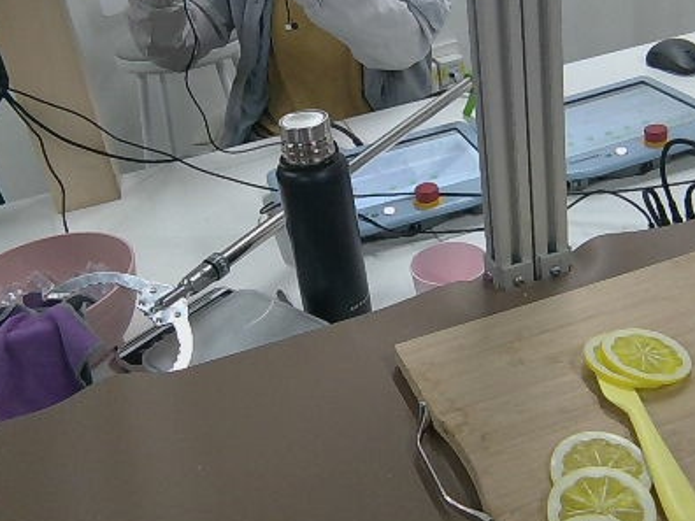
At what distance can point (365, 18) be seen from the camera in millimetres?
1197

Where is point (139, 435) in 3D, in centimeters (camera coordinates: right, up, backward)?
(-15.0, -12.6, -60.0)

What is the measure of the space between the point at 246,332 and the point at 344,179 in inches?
6.97

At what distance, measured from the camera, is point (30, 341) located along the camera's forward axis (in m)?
0.740

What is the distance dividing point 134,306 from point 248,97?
853mm

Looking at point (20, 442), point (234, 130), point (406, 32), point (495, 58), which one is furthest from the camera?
point (234, 130)

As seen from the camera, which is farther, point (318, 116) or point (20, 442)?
point (318, 116)

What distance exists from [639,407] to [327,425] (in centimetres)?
20.7

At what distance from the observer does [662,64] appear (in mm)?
1302

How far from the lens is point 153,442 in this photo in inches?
23.25

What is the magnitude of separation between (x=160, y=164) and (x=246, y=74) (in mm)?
346

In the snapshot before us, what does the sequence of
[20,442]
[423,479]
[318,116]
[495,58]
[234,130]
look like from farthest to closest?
[234,130] > [318,116] > [20,442] > [495,58] > [423,479]

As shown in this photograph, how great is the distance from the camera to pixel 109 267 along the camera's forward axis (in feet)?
2.883

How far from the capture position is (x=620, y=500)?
1.496 ft

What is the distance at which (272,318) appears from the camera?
0.813 meters

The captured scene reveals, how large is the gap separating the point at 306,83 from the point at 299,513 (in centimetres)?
110.0

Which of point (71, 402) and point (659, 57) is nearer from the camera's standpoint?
point (71, 402)

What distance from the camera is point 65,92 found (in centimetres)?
111.1

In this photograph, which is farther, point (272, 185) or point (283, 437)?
point (272, 185)

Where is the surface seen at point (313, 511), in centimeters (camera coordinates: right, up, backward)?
(-2.1, -15.5, -51.7)

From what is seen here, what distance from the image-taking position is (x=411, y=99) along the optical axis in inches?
56.21

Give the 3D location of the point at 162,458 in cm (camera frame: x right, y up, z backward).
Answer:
(-12.8, -13.6, -57.6)

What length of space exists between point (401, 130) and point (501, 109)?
0.468 metres
